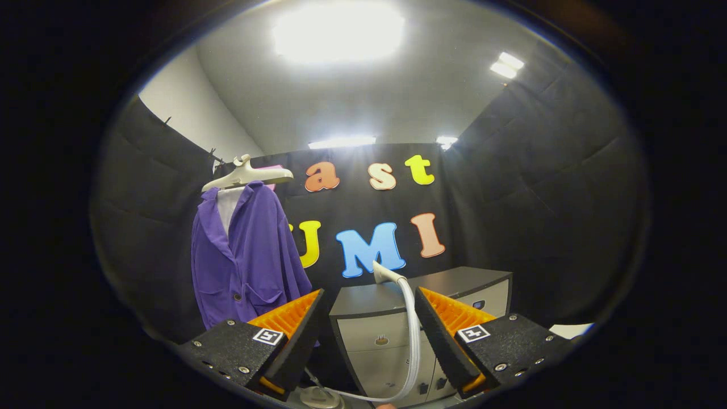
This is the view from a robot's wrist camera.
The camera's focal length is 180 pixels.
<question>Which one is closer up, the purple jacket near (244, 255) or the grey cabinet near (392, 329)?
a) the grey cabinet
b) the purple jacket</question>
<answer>a)</answer>
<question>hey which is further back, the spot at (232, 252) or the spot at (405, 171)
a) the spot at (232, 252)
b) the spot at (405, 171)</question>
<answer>b)</answer>
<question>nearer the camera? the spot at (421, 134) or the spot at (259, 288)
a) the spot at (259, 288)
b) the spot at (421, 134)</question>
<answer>a)</answer>
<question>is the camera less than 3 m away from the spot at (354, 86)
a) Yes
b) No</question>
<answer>a)</answer>
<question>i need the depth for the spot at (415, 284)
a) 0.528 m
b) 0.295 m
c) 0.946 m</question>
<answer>a)</answer>
